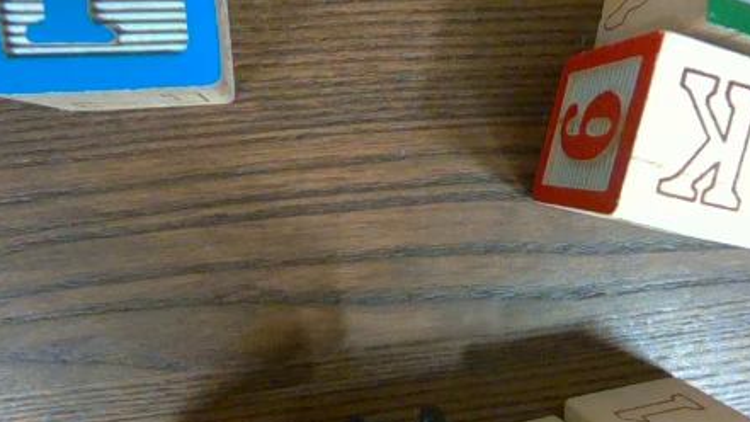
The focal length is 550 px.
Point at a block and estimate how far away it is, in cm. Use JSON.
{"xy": [677, 116], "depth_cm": 8.7}
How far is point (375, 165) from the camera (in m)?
0.110
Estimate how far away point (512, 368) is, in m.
0.124
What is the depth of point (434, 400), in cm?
12.2
